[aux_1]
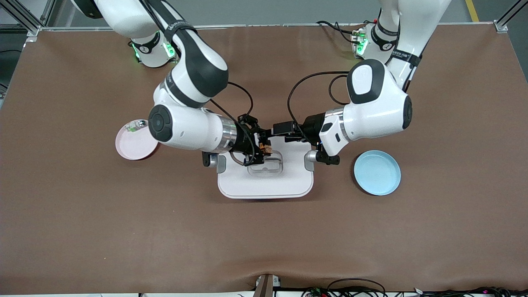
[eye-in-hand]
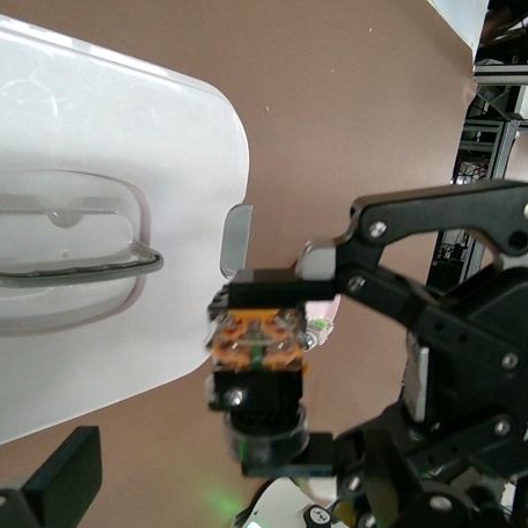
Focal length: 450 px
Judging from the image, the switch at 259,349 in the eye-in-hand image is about 3.6cm long.
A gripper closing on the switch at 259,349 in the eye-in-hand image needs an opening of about 2.2cm.
